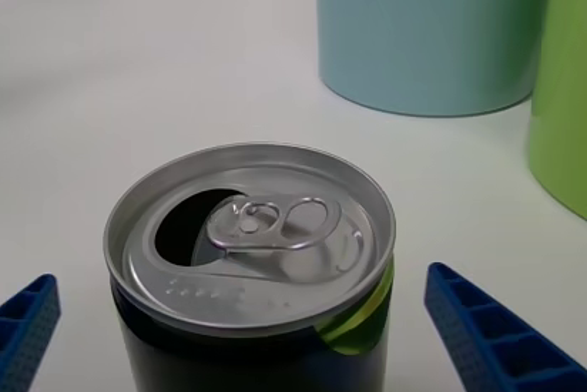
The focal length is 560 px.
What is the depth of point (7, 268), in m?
0.247
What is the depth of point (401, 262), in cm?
23.2
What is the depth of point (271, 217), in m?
0.102
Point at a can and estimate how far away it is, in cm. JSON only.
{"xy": [250, 337], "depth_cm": 8.0}
